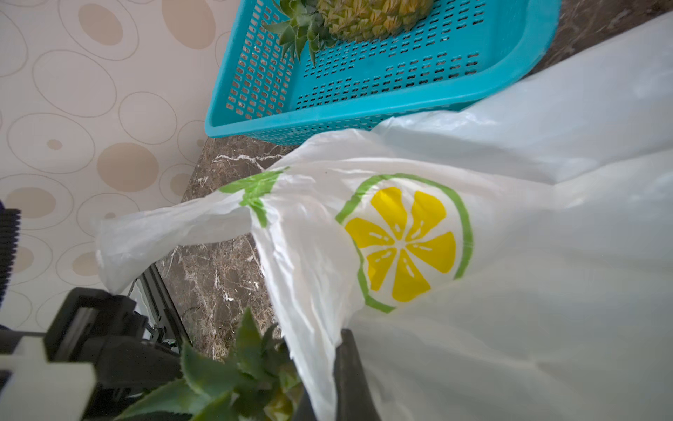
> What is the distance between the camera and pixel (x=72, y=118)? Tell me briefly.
About 44.3 centimetres from the camera.
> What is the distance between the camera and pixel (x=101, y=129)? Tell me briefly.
About 47.5 centimetres from the camera.
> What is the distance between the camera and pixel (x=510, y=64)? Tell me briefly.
About 12.1 centimetres from the camera.
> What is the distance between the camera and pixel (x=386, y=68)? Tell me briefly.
About 29.6 centimetres from the camera.
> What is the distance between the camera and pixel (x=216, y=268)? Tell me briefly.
About 41.2 centimetres from the camera.
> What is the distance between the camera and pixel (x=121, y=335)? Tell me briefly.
About 14.3 centimetres from the camera.
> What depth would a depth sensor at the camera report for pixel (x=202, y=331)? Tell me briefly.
Estimated at 39.4 centimetres.
